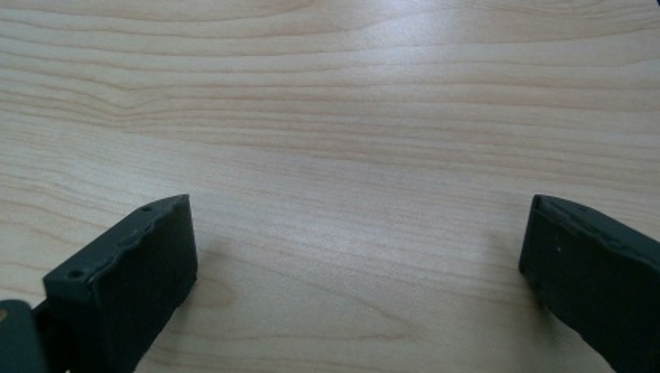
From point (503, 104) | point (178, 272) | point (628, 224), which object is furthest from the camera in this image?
point (503, 104)

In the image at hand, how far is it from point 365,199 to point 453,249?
3.0 cm

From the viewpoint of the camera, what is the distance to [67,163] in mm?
113

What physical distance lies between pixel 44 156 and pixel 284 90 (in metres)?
0.085

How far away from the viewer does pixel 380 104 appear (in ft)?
0.407

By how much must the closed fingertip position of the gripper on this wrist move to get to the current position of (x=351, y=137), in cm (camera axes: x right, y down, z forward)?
(-0.1, -2.3, 0.6)

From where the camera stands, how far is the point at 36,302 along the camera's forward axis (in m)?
0.093

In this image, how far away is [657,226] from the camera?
0.340 feet

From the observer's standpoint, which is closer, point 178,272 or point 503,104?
point 178,272

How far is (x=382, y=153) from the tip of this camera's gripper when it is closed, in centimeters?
2.0

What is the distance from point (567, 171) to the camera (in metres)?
0.112

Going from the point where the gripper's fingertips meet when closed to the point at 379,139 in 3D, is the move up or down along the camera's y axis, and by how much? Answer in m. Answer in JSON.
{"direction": "up", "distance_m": 0.023}

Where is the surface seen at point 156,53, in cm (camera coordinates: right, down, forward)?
(-7.0, -5.4, 13.6)

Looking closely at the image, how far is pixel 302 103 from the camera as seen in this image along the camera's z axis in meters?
0.124

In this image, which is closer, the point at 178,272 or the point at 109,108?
the point at 178,272

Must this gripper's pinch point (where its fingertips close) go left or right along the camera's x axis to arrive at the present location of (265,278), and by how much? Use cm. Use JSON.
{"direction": "left", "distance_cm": 2.7}

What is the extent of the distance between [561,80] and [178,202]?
0.468 feet

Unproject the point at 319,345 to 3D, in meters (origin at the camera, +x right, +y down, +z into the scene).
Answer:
(-0.002, 0.042, 0.089)

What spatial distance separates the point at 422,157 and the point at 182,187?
0.261 ft

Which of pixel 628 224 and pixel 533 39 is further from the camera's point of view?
pixel 533 39

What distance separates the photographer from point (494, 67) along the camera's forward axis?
0.436 ft

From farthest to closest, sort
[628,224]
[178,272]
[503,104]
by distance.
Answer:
1. [503,104]
2. [628,224]
3. [178,272]

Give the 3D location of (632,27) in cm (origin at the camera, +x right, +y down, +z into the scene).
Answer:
(13.0, -6.8, 14.4)

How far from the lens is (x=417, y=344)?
0.089m

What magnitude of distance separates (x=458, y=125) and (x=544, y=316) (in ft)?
0.215

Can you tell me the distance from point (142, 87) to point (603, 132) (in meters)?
0.169

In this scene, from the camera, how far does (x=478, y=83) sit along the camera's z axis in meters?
0.129
